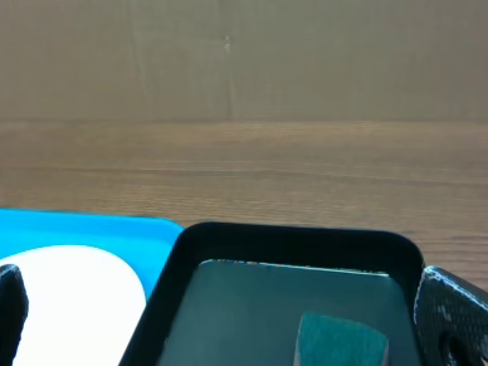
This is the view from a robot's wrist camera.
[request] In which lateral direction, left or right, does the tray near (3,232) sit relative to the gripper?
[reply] left
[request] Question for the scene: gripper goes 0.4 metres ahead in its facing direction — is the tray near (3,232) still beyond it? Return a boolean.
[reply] False
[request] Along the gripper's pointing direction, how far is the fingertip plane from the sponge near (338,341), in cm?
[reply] 10
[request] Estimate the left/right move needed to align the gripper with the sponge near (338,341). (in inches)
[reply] 3 to the right
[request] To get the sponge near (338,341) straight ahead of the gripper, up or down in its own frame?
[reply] down
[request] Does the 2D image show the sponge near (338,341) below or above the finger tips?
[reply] Below
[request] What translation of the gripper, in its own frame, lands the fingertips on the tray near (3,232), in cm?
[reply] 24 to the left, 20 down, 28 forward
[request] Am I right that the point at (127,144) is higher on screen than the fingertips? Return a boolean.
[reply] True
